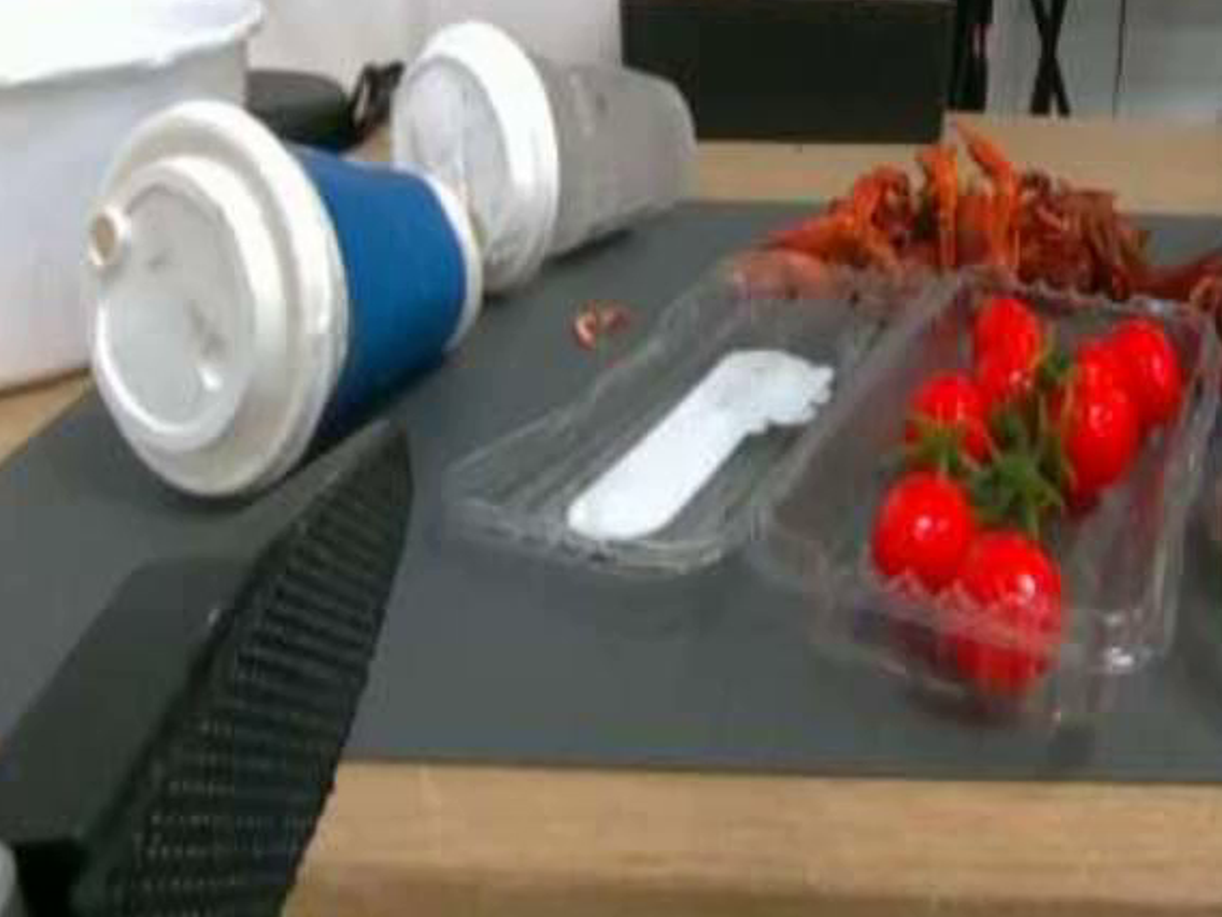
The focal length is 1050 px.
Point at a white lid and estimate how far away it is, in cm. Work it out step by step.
Location: (216, 259)
Edges: (94, 300), (346, 295)
Span in the image = √((346 - 94)² + (300 - 295)²) = 252 px
True span ≈ 7.8 cm
Distance from the camera = focal length × true span / span in the image = 1050 × 7.8 / 252 = 32.5 cm
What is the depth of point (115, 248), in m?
0.308
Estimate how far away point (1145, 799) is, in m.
0.233
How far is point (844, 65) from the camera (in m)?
0.724
